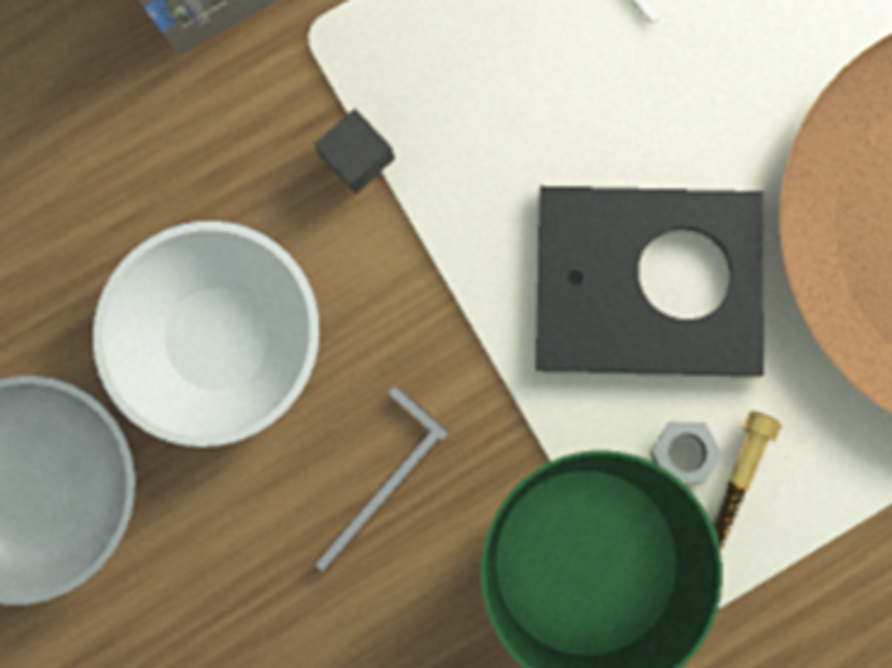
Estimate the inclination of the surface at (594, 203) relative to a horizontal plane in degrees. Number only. 0
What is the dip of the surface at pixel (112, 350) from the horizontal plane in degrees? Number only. 56
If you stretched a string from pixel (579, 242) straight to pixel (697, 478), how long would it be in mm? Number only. 112
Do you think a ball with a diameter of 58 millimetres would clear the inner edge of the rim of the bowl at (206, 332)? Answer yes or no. yes
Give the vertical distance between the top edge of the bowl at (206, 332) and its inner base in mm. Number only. 24
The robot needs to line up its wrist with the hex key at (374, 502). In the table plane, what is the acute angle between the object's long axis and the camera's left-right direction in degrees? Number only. 49
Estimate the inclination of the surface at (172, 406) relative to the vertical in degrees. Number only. 45
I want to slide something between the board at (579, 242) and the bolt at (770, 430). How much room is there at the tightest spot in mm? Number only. 15
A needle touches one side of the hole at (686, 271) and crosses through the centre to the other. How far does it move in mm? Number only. 40
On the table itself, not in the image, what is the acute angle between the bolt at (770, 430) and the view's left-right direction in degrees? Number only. 66
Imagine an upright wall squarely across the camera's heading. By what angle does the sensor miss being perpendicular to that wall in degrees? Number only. 7
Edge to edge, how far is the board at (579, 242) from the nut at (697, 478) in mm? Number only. 20
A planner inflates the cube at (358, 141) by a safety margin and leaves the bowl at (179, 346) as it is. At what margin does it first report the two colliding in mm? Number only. 40
